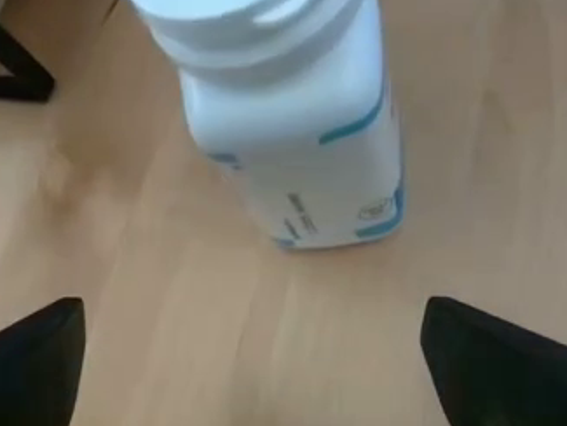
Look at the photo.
> Along the camera's viewing axis, how much farther is the spot at (157, 332) than the spot at (199, 30)?
About 2.8 inches.
> Report the depth value at the spot at (278, 119).
About 3.9 inches.
> I'd like the distance from the camera to the spot at (492, 75).
About 6.4 inches.
